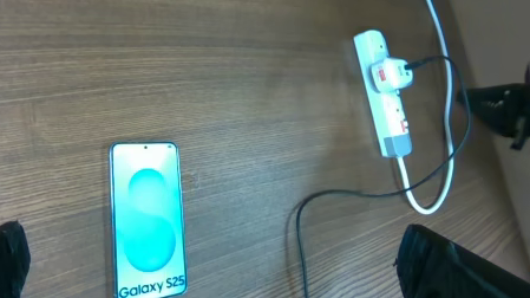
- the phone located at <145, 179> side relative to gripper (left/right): Left.
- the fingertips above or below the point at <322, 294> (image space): Above.
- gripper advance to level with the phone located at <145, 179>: 0.229 m.
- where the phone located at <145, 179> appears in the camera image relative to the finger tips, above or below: Above.
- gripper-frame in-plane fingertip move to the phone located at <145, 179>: Left: 0.070 m / down: 0.152 m.
